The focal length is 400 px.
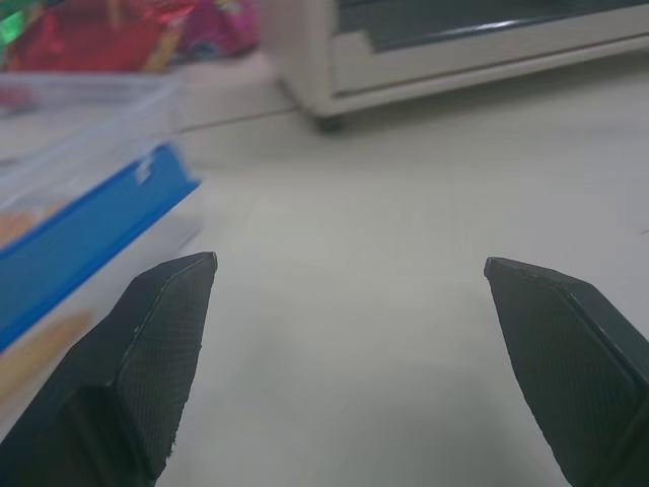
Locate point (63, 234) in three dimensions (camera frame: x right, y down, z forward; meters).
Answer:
(-0.084, -0.003, 0.127)

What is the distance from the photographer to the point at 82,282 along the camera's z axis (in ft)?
0.43

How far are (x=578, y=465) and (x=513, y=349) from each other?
0.03 meters

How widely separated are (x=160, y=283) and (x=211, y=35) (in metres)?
0.40

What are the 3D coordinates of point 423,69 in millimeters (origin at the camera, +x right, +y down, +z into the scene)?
(56, -100, 227)

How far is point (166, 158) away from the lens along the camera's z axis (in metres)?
0.16

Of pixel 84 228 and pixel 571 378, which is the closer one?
pixel 571 378

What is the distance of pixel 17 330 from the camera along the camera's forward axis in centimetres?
11.5

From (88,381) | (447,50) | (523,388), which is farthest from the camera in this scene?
(447,50)

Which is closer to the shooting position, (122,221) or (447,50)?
(122,221)

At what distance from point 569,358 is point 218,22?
43.1cm

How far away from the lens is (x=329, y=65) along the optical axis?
0.21 meters

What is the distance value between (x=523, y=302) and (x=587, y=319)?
1.8 cm

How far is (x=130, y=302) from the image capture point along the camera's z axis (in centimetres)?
6.9

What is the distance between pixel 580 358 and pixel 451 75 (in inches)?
8.04

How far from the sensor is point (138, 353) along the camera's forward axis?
0.06 meters

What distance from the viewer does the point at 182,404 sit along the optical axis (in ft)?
0.25

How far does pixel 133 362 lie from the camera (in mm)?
60

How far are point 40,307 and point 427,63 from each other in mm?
218

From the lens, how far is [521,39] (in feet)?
0.77

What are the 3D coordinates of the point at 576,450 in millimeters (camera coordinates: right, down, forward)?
(42, 35, 66)

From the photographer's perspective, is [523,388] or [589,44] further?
[589,44]

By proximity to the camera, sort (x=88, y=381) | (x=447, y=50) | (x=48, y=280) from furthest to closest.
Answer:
(x=447, y=50) > (x=48, y=280) > (x=88, y=381)
